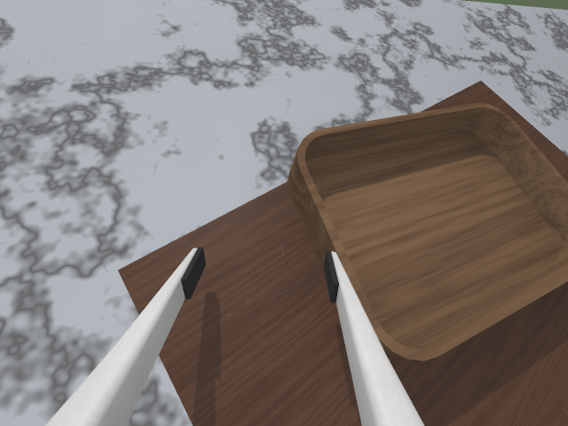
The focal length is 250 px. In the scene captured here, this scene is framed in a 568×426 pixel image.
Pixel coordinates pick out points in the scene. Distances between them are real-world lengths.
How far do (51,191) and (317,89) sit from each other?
0.668ft

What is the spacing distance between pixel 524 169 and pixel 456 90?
0.107m

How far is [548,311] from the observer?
0.556ft

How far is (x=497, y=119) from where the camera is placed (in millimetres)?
210

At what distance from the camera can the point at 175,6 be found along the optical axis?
8.96 inches

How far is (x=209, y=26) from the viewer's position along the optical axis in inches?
8.88

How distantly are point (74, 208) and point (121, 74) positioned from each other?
110mm

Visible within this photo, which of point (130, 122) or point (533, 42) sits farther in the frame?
point (533, 42)

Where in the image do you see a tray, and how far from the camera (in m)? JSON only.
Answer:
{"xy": [435, 221], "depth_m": 0.179}

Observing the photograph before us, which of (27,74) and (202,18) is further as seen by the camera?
(202,18)

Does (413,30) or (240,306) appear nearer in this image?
(240,306)

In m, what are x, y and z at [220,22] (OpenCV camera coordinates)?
(-0.059, -0.177, 0.230)

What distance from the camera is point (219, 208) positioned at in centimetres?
15.6

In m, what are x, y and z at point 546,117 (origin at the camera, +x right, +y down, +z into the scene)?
(0.284, -0.103, 0.268)

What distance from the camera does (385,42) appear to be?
0.884ft

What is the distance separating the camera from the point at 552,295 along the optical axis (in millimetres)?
175

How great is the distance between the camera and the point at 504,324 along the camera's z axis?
0.160m

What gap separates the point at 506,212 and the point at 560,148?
5.25 inches
